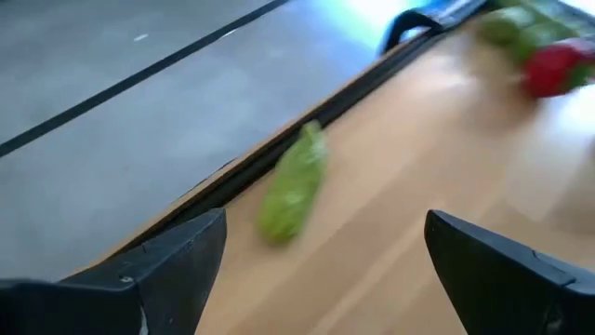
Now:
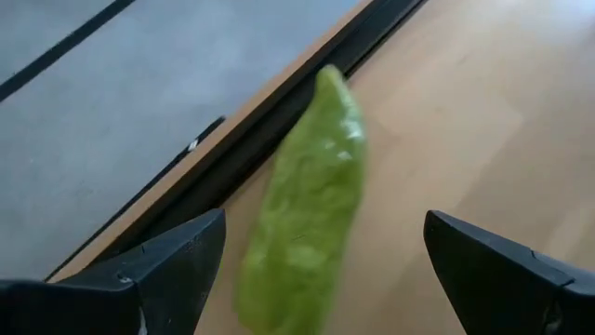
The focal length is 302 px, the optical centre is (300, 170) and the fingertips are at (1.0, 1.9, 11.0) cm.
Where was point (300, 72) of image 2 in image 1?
[294, 125]
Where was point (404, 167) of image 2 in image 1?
[347, 178]
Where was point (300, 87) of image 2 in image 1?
[293, 133]
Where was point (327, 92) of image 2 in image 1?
[307, 135]
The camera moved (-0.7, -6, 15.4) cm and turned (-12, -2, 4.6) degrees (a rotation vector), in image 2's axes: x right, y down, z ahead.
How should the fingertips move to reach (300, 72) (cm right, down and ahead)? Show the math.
In image 1: (294, 125)
Lens distortion: small, but the shift is too small to rely on once the turn is undone
Depth by eye ≈ 17.8 cm
Right of the camera = (x − centre x) × depth / focal length = (300 − 300) × 17.8 / 302 = 0.0 cm
Down from the camera = (y − centre y) × depth / focal length = (72 − 170) × 17.8 / 302 = -5.8 cm
Offset = (right, down, depth) − fingertips = (0.0, -5.8, 17.8) − (1.0, 1.9, 11.0) = (-1.0, -7.7, 6.8) cm
Between the fingers? no
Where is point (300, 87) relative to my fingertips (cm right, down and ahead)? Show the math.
In image 1: (293, 133)
Lens distortion: small, but the shift is too small to rely on once the turn is undone
Depth by eye ≈ 17.8 cm
Right of the camera = (x − centre x) × depth / focal length = (300 − 300) × 17.8 / 302 = 0.0 cm
Down from the camera = (y − centre y) × depth / focal length = (87 − 170) × 17.8 / 302 = -4.9 cm
Offset = (right, down, depth) − fingertips = (0.0, -4.9, 17.8) − (1.0, 1.9, 11.0) = (-1.0, -6.8, 6.8) cm
Between the fingers? no
